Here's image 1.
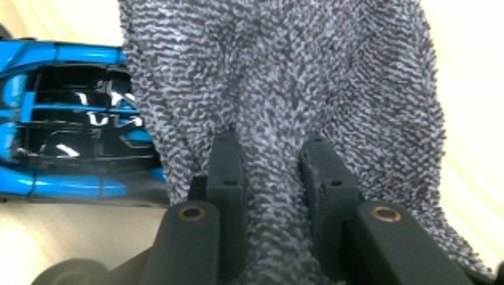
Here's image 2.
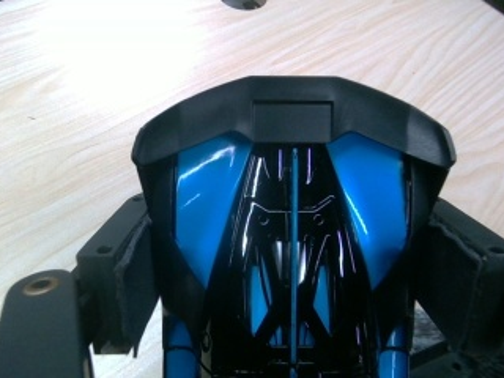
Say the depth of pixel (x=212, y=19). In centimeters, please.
31 centimetres
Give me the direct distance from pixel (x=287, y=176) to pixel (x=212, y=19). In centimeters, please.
29 centimetres
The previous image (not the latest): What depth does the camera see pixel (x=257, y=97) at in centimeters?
10 centimetres
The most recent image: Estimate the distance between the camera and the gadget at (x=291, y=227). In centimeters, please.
7 centimetres
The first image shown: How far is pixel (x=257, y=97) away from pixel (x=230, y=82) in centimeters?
1 centimetre
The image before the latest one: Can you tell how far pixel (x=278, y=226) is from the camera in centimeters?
8 centimetres
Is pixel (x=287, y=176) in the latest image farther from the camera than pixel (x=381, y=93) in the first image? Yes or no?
no
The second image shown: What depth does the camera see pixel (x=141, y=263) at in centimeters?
7 centimetres
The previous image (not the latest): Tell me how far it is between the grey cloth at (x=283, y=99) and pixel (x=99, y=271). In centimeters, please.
6 centimetres
